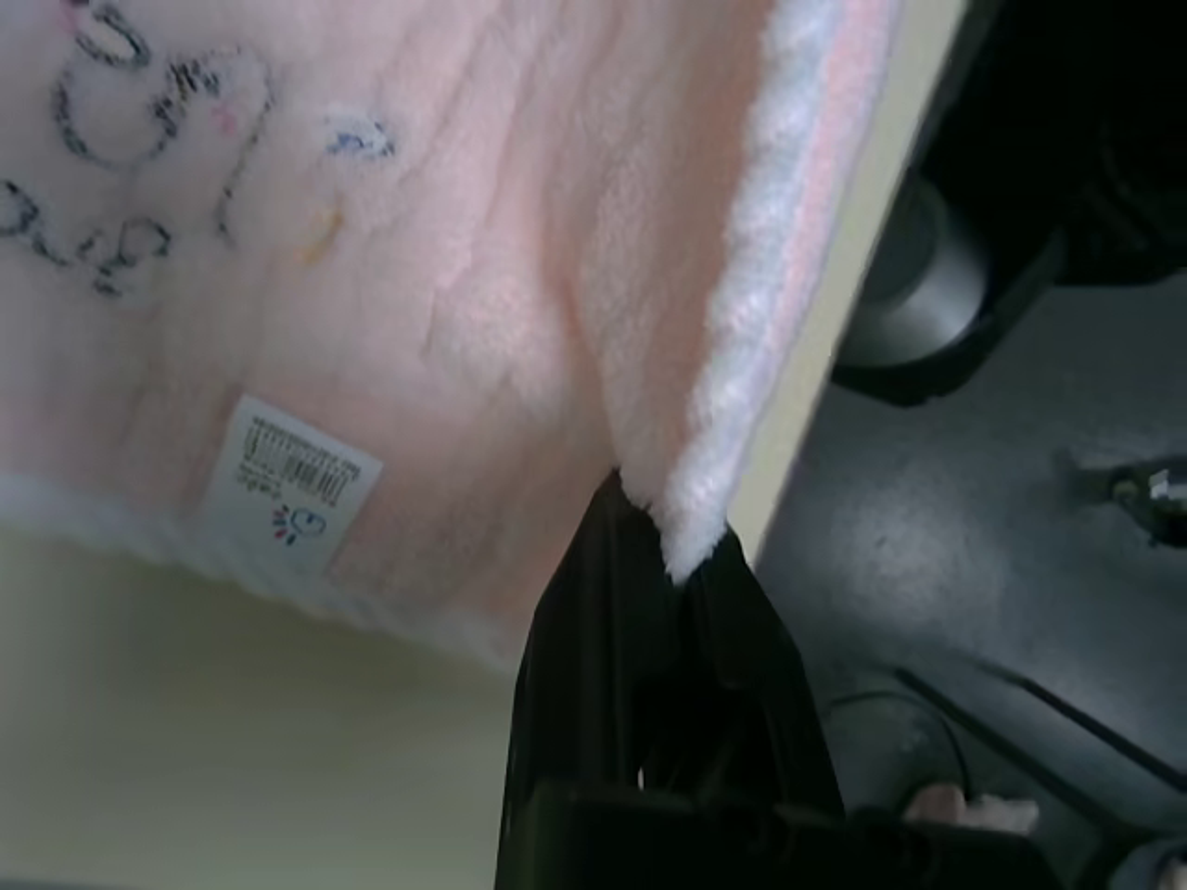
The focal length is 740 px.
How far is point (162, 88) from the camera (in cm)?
13.9
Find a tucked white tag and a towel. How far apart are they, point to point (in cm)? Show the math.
Tucked white tag: pixel (286, 492), depth ≈ 16.2 cm
Towel: pixel (368, 273), depth ≈ 15.5 cm
Difference in the image plane ≈ 5.1 cm
Depth difference = 16.2 − 15.5 = 0.7 cm
Total distance = √(difference in the image plane² + depth difference²) = √(5.1² + 0.7²) = 5.1 cm
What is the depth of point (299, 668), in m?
0.172
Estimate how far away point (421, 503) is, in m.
0.169
